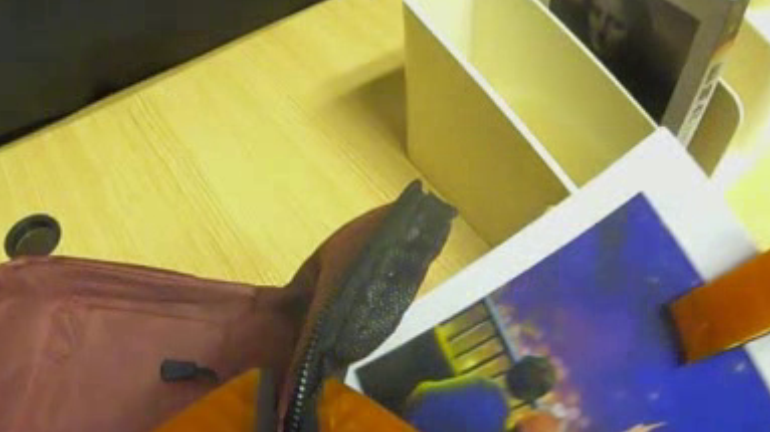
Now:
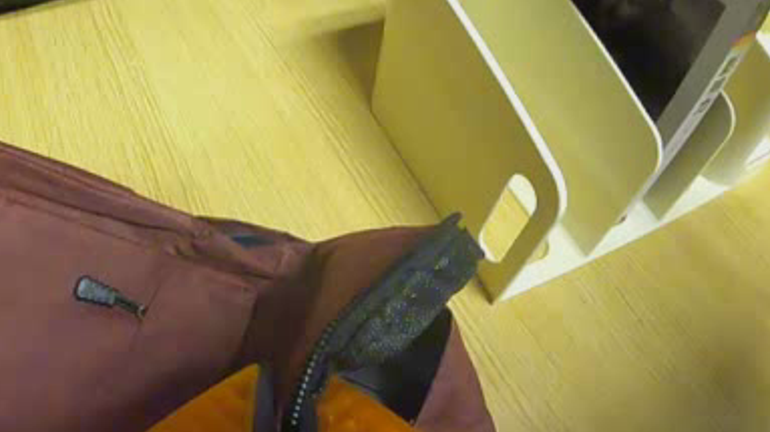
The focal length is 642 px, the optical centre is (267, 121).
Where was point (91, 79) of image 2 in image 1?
[144, 175]
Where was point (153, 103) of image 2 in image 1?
[209, 185]
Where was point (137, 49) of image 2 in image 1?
[181, 135]
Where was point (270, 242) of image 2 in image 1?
hidden
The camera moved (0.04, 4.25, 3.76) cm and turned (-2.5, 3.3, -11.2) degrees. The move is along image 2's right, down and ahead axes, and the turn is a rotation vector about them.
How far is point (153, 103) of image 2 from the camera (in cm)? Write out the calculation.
Match in image 1: (209, 185)
Lens distortion: too large to triangulate
Depth ≈ 52.4 cm
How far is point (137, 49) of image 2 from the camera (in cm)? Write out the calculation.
Match in image 1: (181, 135)
Lens distortion: too large to triangulate
Depth ≈ 56.6 cm
